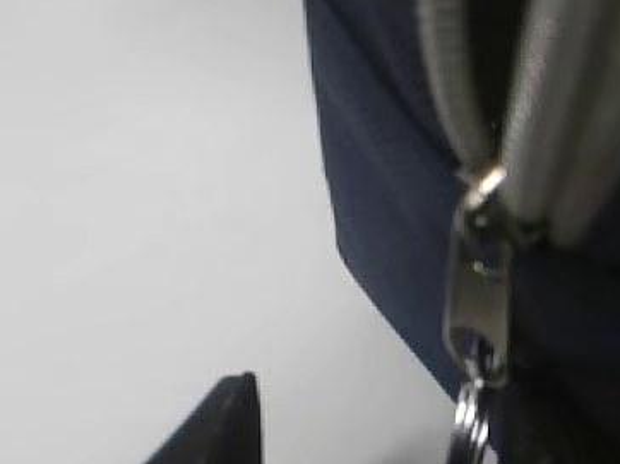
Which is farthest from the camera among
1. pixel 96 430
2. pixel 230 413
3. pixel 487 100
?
pixel 96 430

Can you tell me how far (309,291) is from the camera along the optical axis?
7.65 inches

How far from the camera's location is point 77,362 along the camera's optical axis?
7.62 inches

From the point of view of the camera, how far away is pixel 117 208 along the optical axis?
0.737ft

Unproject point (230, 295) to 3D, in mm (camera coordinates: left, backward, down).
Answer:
(18, -198, 15)

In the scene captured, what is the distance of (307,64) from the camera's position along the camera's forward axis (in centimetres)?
25.1

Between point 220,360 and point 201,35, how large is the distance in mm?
124

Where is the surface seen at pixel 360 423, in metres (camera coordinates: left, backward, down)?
(-0.010, -0.169, 0.039)

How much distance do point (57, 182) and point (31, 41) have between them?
0.233 feet

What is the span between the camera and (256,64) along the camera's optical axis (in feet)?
0.838

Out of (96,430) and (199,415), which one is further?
(96,430)

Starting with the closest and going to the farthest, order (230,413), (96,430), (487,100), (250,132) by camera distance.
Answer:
1. (487,100)
2. (230,413)
3. (96,430)
4. (250,132)

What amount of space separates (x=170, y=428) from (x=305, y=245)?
54 millimetres

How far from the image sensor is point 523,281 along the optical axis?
83 mm

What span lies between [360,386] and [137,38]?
151mm

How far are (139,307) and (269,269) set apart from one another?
31 mm

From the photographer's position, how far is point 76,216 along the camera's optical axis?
22.5cm

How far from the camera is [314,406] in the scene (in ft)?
0.571

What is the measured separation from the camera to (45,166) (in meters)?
0.241

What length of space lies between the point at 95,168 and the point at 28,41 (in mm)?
72

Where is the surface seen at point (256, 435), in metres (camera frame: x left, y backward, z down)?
(0.007, -0.111, 0.027)

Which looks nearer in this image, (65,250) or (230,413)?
(230,413)

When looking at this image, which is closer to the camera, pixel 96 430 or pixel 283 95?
pixel 96 430
